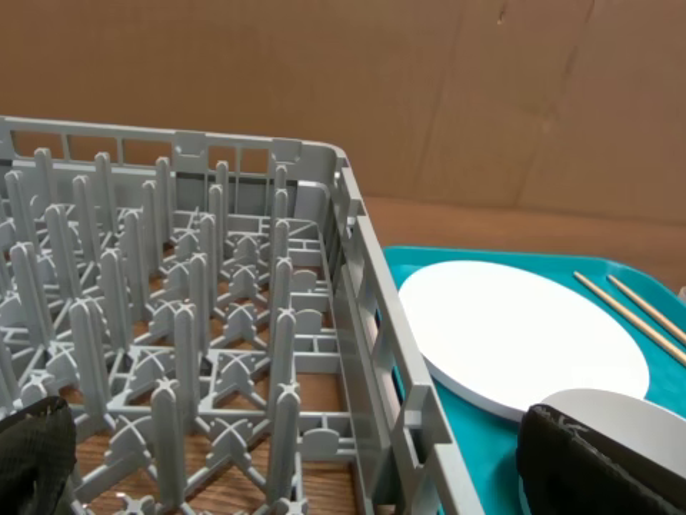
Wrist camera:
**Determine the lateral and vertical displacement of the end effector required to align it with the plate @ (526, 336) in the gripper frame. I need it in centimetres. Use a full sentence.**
Aligning the claw with the plate @ (526, 336) in the gripper's own frame takes 18.9 centimetres right and 15.4 centimetres down.

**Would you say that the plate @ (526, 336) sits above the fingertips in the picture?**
Yes.

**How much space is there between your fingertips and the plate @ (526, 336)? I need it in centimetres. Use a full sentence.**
The separation between the fingertips and the plate @ (526, 336) measures 34.6 centimetres.

